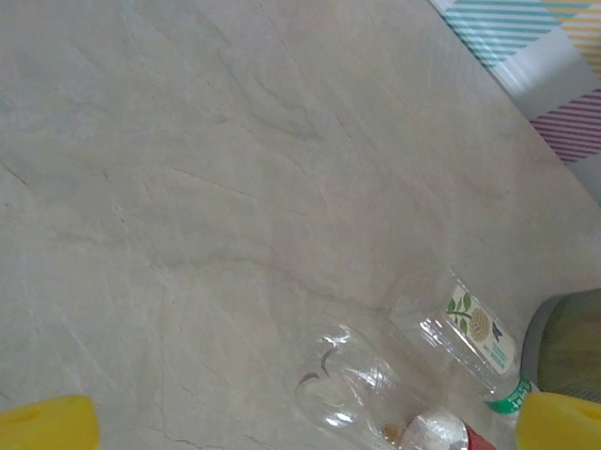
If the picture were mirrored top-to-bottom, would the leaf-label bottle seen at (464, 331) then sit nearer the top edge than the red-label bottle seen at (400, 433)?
no
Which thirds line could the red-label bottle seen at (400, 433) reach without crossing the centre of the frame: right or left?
right
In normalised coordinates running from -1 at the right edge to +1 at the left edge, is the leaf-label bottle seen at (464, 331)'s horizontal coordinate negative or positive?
negative
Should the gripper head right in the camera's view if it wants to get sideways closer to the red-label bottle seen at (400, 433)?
yes
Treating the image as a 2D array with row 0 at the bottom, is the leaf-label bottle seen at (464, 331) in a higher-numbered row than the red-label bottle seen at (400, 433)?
yes
